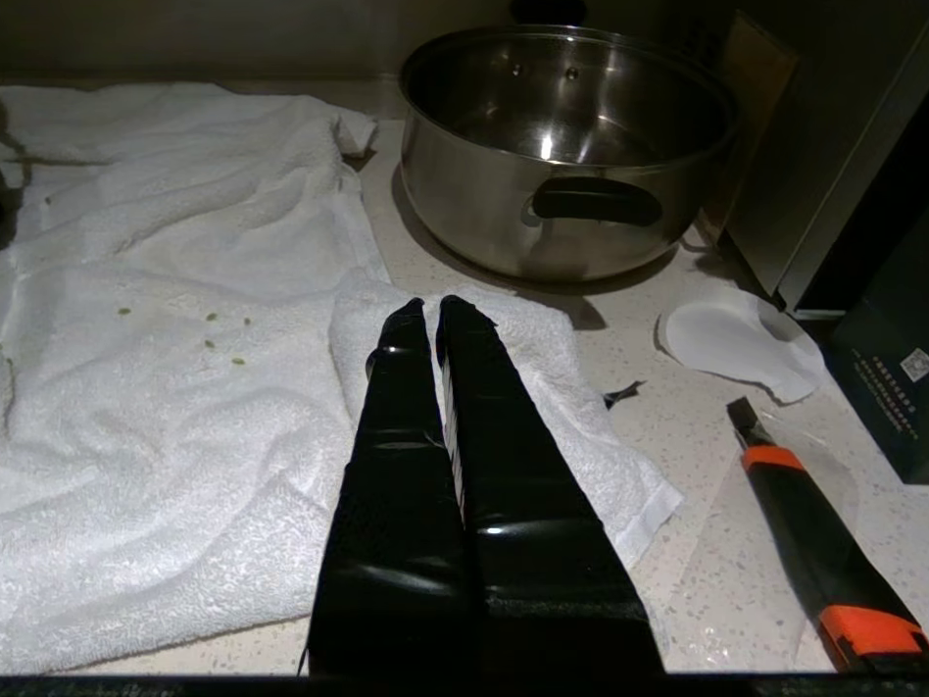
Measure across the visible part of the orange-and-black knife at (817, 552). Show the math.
Real size ≈ 3.7 cm
Opposite edges: (788, 574), (848, 530)
Size in the image = √((848 − 788)² + (574 − 530)²) = 74 px
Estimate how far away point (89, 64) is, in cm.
64.8
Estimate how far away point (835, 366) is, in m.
0.417
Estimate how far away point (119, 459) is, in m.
0.350
